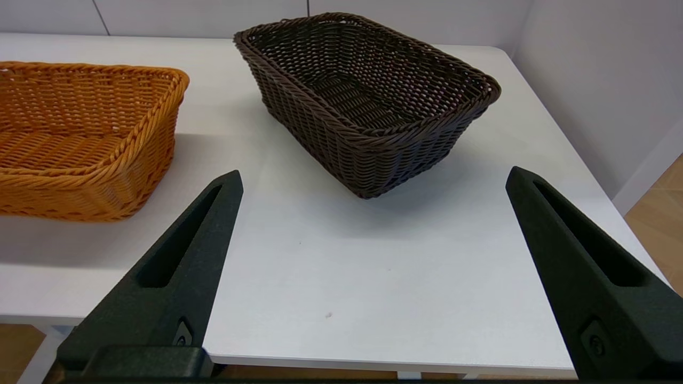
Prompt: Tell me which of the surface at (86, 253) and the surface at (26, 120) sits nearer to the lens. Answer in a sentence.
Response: The surface at (86, 253) is closer.

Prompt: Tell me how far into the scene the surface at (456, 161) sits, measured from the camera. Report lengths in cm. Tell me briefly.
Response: Estimated at 39.8 centimetres.

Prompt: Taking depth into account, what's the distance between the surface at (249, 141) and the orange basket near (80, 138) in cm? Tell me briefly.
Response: approx 20.9 centimetres

